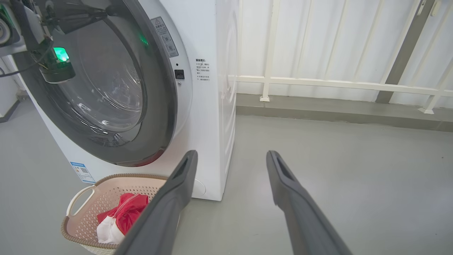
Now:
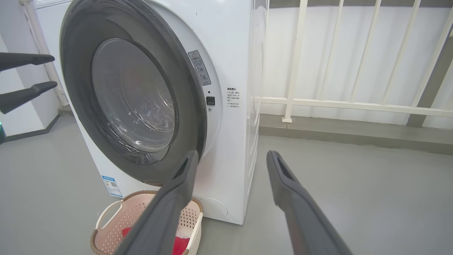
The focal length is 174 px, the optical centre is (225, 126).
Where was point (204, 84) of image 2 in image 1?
[171, 56]
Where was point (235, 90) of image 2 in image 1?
[204, 61]
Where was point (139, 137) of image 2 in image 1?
[105, 117]
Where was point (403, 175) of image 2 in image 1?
[370, 147]
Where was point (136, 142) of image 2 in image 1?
[103, 122]
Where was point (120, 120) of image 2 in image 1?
[82, 98]
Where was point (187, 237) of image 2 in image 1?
hidden
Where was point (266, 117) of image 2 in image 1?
[244, 96]
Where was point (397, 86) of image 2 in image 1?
[368, 64]
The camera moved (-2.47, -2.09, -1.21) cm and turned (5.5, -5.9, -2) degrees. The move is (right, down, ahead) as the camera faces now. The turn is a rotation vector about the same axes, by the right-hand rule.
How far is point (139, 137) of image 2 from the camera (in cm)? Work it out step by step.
In image 1: (105, 117)
Lens distortion: small
Corrected for the turn = (105, 117) rotated by (-5.5, 5.9, 2) degrees = (130, 130)
Shift in x = 130 − 139 = -9 px, too small to triangulate
Depth ≈ 58.2 cm
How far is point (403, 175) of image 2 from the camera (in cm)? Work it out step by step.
In image 1: (370, 147)
Lens distortion: too large to triangulate
Depth ≈ 82.6 cm
